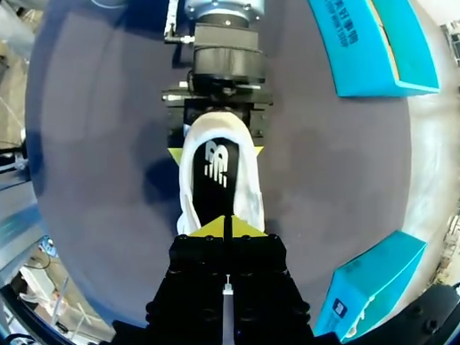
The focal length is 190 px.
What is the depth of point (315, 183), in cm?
30.9
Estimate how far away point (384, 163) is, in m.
0.342
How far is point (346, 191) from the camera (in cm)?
32.4
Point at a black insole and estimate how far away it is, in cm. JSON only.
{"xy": [215, 160], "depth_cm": 23.9}
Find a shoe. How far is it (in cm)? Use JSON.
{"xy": [219, 183], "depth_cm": 24.3}
